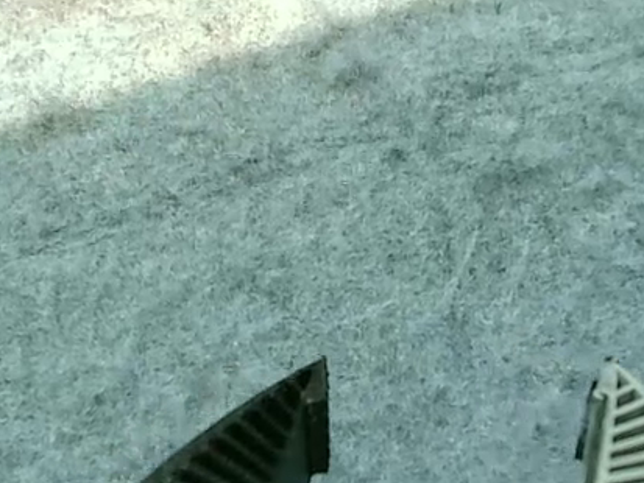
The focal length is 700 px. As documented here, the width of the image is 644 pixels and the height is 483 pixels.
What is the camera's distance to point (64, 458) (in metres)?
0.170

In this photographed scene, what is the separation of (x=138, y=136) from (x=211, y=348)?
0.204ft

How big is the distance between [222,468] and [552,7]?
15.9 cm

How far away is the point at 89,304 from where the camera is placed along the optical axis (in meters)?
0.182

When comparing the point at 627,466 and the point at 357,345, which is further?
the point at 357,345

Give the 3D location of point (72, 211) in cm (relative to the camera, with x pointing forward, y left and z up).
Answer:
(19.0, 6.5, 0.8)

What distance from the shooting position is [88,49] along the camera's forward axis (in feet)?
0.675

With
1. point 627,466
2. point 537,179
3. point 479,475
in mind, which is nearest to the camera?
point 627,466

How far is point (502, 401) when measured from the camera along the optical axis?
165 mm

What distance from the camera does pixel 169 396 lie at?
0.567 feet

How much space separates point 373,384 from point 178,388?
0.156ft

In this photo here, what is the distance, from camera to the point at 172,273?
0.599 feet

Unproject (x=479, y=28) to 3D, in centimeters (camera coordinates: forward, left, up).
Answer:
(19.8, -4.4, 5.9)

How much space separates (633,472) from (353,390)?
0.083 m

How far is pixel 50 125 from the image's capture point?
199 millimetres

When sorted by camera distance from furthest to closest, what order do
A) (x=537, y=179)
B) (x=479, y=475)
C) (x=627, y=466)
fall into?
(x=537, y=179) → (x=479, y=475) → (x=627, y=466)

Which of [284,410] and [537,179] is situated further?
[537,179]

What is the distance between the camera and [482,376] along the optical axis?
0.168m

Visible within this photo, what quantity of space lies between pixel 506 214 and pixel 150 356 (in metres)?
0.097

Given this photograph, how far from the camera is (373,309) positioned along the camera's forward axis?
175mm

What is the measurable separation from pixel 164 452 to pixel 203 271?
45mm

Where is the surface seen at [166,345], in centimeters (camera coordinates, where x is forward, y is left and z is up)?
(17.7, 3.9, -2.6)

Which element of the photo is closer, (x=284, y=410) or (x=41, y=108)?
(x=284, y=410)
